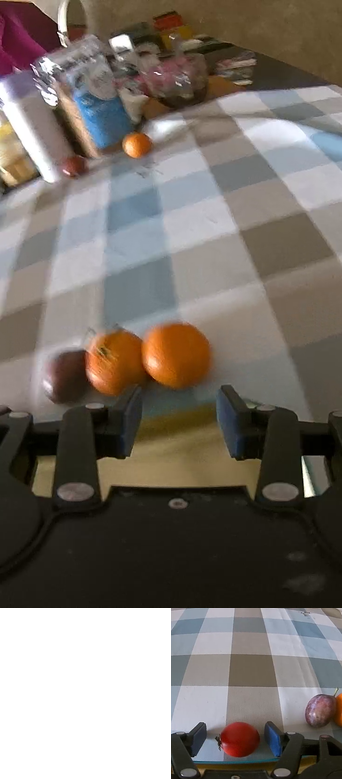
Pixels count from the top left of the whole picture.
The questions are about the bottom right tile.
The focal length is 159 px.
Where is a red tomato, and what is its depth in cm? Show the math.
Pixel: (239, 739)
Edges: (220, 743), (259, 735)
Apparent span = √((259 - 220)² + (743 - 735)²) = 40 px
True span ≈ 3.5 cm
Depth = focal length × true span / apparent span = 159 × 3.5 / 40 = 13.9 cm
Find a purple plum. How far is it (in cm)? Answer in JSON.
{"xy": [319, 710], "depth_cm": 14.6}
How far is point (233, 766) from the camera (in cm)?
10.9
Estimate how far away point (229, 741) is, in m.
0.130
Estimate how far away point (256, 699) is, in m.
0.187
